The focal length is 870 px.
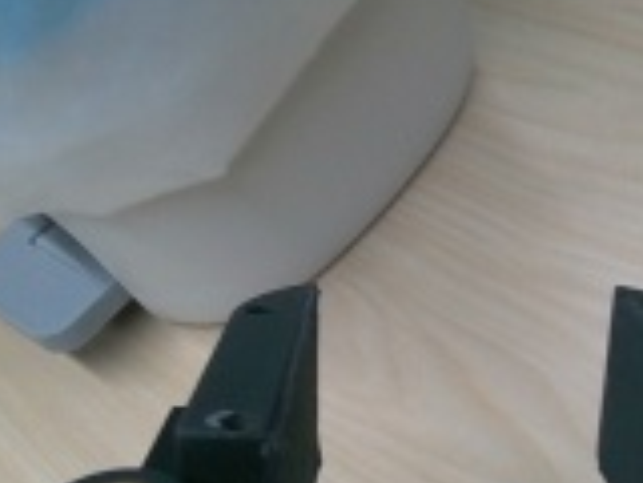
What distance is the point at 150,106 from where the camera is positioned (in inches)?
8.72

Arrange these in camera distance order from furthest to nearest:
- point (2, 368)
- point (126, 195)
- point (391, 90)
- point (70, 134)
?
1. point (2, 368)
2. point (391, 90)
3. point (126, 195)
4. point (70, 134)

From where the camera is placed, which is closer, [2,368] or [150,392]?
[150,392]

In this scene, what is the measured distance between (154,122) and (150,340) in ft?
0.385

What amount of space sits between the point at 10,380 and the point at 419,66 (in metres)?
0.190

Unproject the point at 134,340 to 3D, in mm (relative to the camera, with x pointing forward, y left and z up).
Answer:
(323, 68, -36)

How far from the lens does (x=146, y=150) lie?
0.231 meters

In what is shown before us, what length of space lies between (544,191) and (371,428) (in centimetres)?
10.5

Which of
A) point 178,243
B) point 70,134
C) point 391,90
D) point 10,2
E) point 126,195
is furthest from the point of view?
point 391,90

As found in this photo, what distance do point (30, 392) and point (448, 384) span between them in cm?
15.7

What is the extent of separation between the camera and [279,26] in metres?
0.223

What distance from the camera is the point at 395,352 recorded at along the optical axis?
28.1cm

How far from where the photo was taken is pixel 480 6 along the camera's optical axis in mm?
381

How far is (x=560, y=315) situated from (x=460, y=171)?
76 mm

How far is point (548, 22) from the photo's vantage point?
1.183 feet

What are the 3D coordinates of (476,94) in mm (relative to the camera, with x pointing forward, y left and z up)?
(346, -62, 58)

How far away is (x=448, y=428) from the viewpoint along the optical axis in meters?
0.258

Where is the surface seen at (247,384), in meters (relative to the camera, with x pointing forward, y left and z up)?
(0.081, 0.007, -0.013)

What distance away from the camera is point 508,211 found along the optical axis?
30.3 cm

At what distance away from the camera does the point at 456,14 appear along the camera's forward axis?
315 millimetres

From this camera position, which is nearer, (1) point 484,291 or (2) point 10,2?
(2) point 10,2

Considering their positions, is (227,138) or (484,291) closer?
(227,138)

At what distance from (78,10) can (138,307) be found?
154 millimetres
